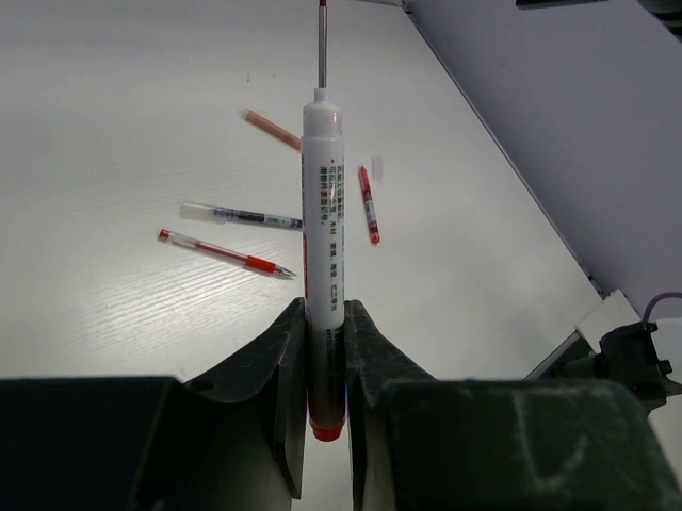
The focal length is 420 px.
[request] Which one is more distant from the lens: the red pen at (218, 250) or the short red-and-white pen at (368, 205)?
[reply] the short red-and-white pen
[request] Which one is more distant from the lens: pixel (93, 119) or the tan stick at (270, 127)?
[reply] the tan stick at (270, 127)
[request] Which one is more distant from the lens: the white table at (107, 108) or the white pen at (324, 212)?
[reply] the white table
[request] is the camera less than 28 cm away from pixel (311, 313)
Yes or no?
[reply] yes
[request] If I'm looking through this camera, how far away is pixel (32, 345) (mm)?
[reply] 303 mm
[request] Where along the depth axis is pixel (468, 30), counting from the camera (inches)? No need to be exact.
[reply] 33 in
